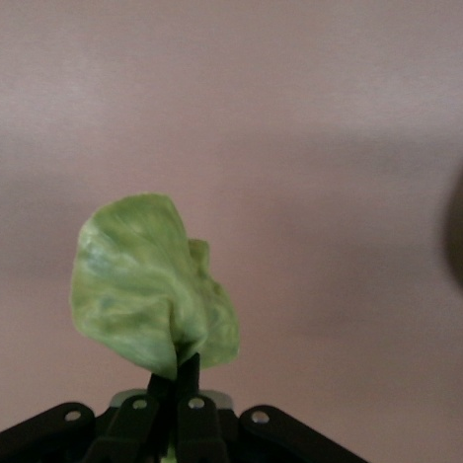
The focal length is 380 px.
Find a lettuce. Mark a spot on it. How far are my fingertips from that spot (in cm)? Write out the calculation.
Where the fingertips would meet: at (177, 385), depth ~ 16.4 cm
Lettuce: at (151, 286), depth ~ 14.8 cm
Ahead = object depth - fingertip depth = 14.8 - 16.4 = -1.6 cm
Right of the fingertips ~ -0.9 cm
Down from the fingertips ~ -4.5 cm
Distance = sqrt(ahead**2 + right**2 + down**2) = sqrt((-1.6)**2 + (-0.9)**2 + (-4.5)**2) = 4.9 cm
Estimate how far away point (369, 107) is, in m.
0.310
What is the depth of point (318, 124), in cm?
31.5
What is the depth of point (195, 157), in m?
0.325
